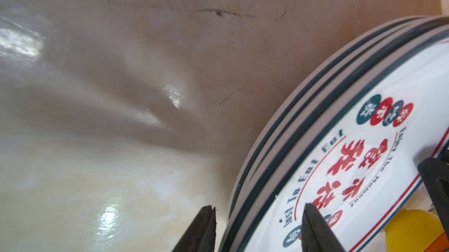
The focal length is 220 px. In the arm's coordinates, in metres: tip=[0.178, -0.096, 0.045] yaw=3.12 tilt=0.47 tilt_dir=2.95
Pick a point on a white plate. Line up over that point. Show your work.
White plate: pixel (433, 75)
Spot straight below the gripper: (221, 155)
Error right in the image ≈ 0.113 m
Error up in the image ≈ 0.039 m
Image right, in the arm's axes = (cos(yaw), sin(yaw)) = (cos(3.12), sin(3.12)) = (-1.000, 0.022)
Image up, in the arm's axes = (-sin(yaw), cos(yaw)) = (-0.022, -1.000)
Move = error right × image right + error up × image up = 0.113 × (-1.000, 0.022) + 0.039 × (-0.022, -1.000) = (-0.114, -0.037) m
New position = tip + move = (0.178, -0.096) + (-0.114, -0.037) = (0.064, -0.133) m
Length of the move = √((-0.114)² + (-0.037)²) = 0.120 m
Lined up to begin with (within 0.02 m)? 0.120 ≥ 0.02, so no
